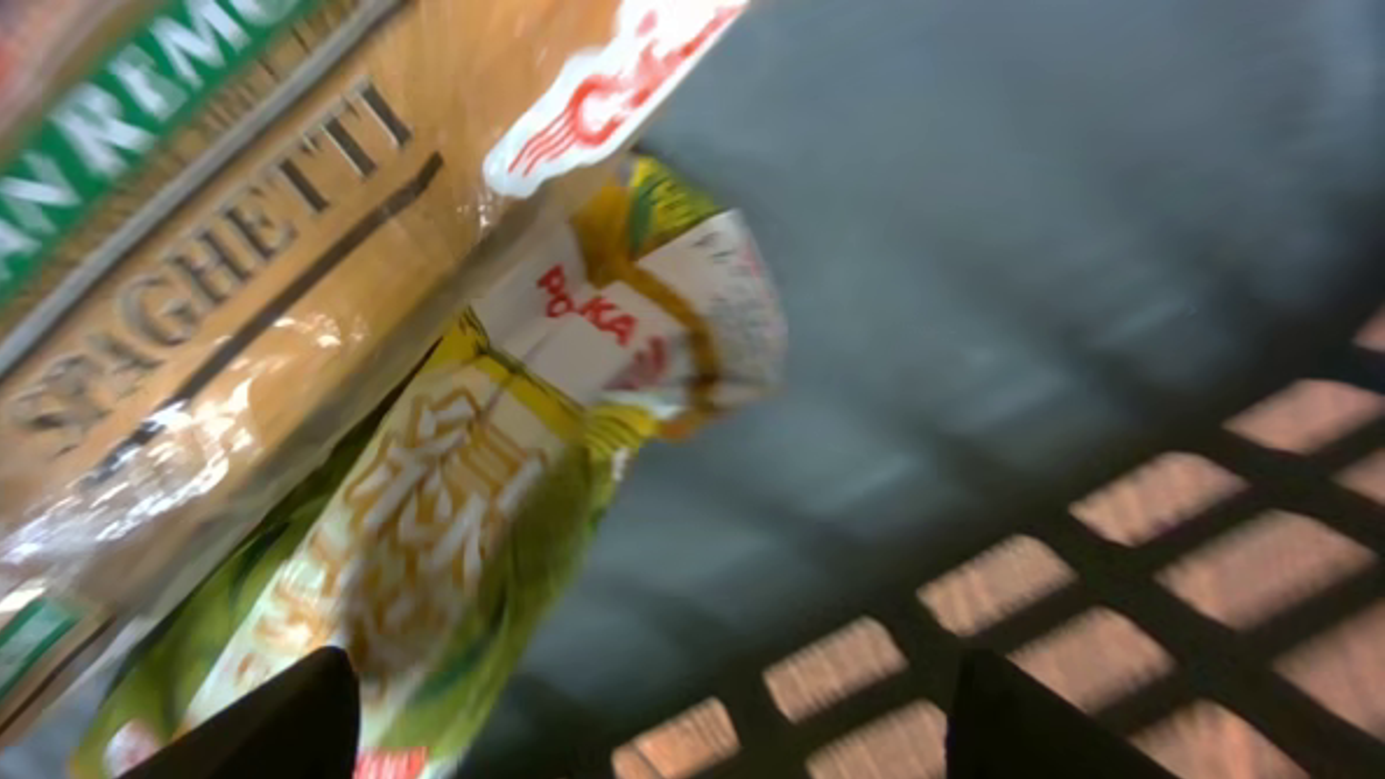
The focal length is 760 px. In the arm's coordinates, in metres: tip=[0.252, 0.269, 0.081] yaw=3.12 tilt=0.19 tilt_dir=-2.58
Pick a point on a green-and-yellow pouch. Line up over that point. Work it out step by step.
Green-and-yellow pouch: pixel (479, 500)
Where the gripper would land: (584, 470)
Error right in the image ≈ -0.018 m
Error up in the image ≈ 0.022 m (as if seen from straight overhead; perspective puts the point's pixel below the landing spot)
Image right, in the arm's axes = (cos(yaw), sin(yaw)) = (cos(3.12), sin(3.12)) = (-1.000, 0.022)
Image up, in the arm's axes = (-sin(yaw), cos(yaw)) = (-0.022, -1.000)
Move = error right · image right + error up · image up = -0.018 · (-1.000, 0.022) + 0.022 · (-0.022, -1.000) = (0.018, -0.022) m
Goal = tip + move = (0.252, 0.269) + (0.018, -0.022) = (0.270, 0.247) m
Distance to move = √(0.018² + (-0.022)²) = 0.028 m
Lined up to begin with (within 0.02 m)? 0.028 ≥ 0.02, so no
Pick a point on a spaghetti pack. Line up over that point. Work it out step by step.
Spaghetti pack: pixel (152, 281)
Where the gripper would land: (584, 470)
Error right in the image ≈ -0.052 m
Error up in the image ≈ 0.050 m
Image right, in the arm's axes = (cos(yaw), sin(yaw)) = (cos(3.12), sin(3.12)) = (-1.000, 0.022)
Image up, in the arm's axes = (-sin(yaw), cos(yaw)) = (-0.022, -1.000)
Move = error right · image right + error up · image up = -0.052 · (-1.000, 0.022) + 0.050 · (-0.022, -1.000) = (0.051, -0.051) m
Goal = tip + move = (0.252, 0.269) + (0.051, -0.051) = (0.303, 0.218) m
Distance to move = √(0.051² + (-0.051)²) = 0.072 m
Lined up to begin with (within 0.02 m)? 0.072 ≥ 0.02, so no
